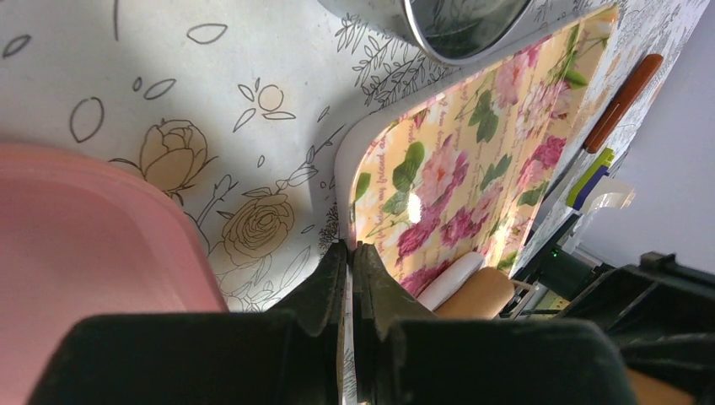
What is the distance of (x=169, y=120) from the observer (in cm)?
8.3

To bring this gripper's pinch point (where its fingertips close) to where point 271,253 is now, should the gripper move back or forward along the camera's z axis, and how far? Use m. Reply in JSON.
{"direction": "back", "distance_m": 0.019}

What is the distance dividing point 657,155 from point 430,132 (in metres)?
0.73

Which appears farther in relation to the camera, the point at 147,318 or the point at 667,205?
the point at 667,205

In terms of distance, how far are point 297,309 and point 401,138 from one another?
0.293ft

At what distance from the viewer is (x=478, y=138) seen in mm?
197

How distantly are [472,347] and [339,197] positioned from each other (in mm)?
104

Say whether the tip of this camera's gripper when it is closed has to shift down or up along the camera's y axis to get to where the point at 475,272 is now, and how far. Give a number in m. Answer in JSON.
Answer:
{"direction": "down", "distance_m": 0.030}

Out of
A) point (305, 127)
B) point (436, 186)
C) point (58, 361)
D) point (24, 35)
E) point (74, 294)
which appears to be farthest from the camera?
point (436, 186)

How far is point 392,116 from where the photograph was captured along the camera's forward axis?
12.7 cm

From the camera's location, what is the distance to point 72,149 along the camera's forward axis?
0.240 ft

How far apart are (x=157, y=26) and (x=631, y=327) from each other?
24.5cm

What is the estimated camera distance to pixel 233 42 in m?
0.09

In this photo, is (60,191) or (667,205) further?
(667,205)

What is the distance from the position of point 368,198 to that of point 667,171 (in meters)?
0.77

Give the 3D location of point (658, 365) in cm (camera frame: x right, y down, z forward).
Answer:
(14.4, 7.7, 17.2)

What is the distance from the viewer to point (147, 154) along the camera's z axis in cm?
8.4

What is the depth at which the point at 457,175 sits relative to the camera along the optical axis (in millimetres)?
199

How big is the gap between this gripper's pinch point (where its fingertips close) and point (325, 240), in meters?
0.01

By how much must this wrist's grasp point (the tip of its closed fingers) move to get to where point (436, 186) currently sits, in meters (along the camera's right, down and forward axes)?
(0.042, -0.029, 0.038)

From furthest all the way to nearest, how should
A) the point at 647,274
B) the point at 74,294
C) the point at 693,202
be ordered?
the point at 693,202, the point at 647,274, the point at 74,294

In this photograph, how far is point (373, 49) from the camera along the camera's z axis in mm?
116

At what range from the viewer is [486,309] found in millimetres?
247

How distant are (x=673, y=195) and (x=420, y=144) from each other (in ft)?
2.54

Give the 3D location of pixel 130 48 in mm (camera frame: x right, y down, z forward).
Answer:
(-46, -31, 72)

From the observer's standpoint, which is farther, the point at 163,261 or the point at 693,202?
the point at 693,202

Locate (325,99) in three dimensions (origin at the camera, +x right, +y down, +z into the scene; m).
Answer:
(-0.010, -0.033, 0.113)
